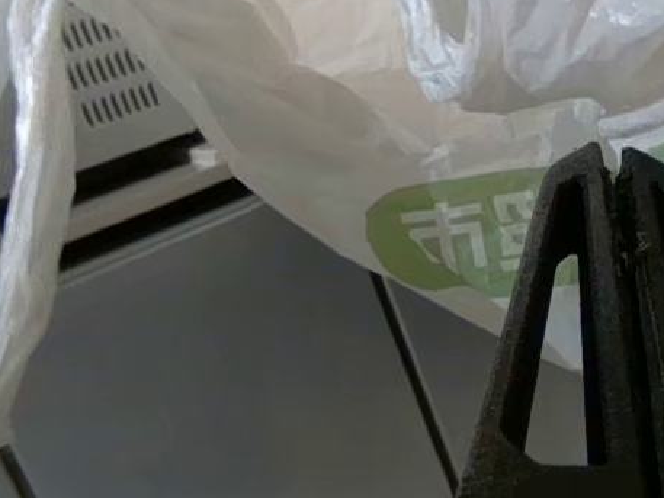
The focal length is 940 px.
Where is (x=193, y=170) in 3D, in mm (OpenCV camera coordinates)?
(-123, -76, 936)

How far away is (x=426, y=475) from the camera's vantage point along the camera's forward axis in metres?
1.009

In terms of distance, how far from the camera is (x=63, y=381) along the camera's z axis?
2.823ft

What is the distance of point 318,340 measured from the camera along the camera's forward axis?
944 millimetres

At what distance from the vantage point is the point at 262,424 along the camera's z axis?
3.057 feet

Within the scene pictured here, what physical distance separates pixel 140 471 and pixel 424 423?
11.16 inches

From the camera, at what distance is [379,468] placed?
3.239 ft

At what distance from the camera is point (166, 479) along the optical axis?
90.2 cm

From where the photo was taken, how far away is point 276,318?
36.39 inches

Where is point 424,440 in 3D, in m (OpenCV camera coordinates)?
(0.100, 0.199, 1.004)

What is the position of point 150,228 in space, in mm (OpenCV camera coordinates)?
(-157, -21, 907)

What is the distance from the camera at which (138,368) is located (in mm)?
882

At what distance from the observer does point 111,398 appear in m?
0.876
